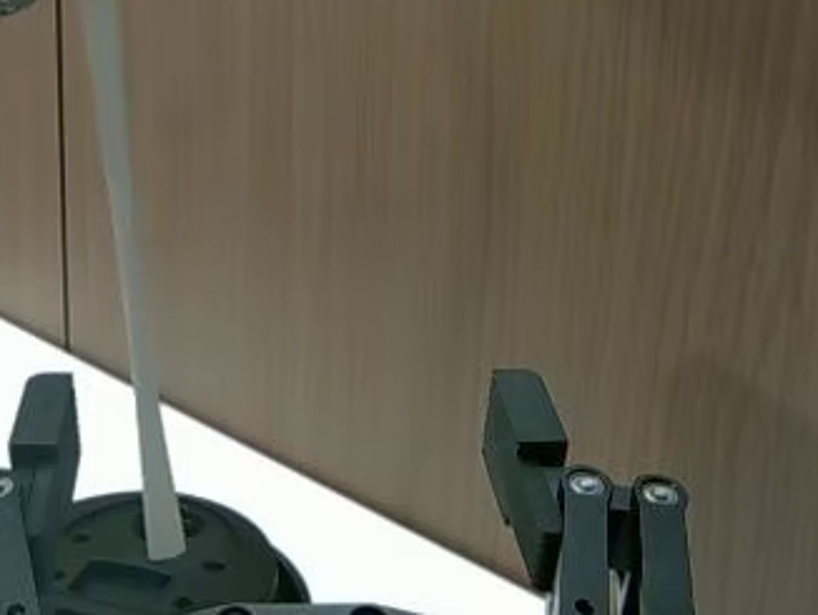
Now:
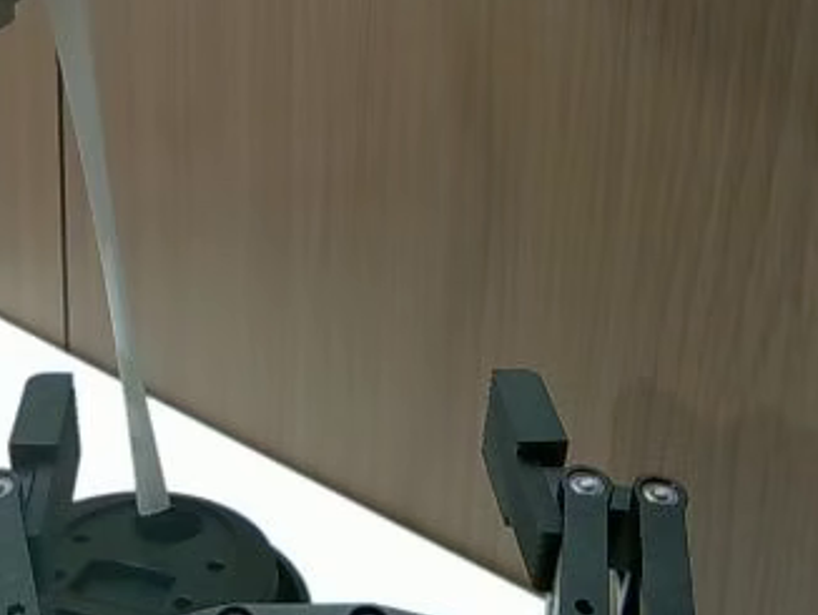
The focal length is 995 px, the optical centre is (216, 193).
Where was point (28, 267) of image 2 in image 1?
[29, 266]
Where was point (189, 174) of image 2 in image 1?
[188, 174]
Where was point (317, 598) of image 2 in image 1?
[317, 598]
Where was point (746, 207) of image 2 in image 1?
[746, 205]
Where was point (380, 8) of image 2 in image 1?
[379, 7]
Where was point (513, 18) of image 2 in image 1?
[513, 17]
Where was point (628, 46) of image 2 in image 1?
[628, 44]
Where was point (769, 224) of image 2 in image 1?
[769, 222]
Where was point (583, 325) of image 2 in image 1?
[583, 323]
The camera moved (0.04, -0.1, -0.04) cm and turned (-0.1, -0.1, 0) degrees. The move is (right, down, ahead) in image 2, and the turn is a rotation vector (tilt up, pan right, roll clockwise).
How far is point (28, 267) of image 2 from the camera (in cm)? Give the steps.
Same point in image 1: (29, 266)
Lens distortion: small
Without the rotation = (29, 266) rotated by (0.1, 0.1, 0) degrees = (31, 264)
Shift in x = 31 - 28 = 3 px, too small to triangulate
Depth ≈ 69.4 cm
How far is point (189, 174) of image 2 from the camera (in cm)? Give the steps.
Same point in image 1: (188, 174)
Lens distortion: small
Without the rotation = (188, 174) rotated by (0.1, 0.1, 0) degrees = (190, 172)
Shift in y = 172 - 174 = -2 px, too small to triangulate
Depth ≈ 54.4 cm
